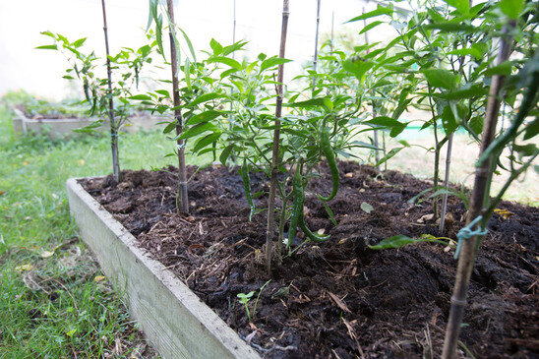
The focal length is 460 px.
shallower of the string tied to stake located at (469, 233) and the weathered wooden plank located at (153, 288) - the string tied to stake
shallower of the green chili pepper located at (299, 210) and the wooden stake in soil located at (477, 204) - the wooden stake in soil
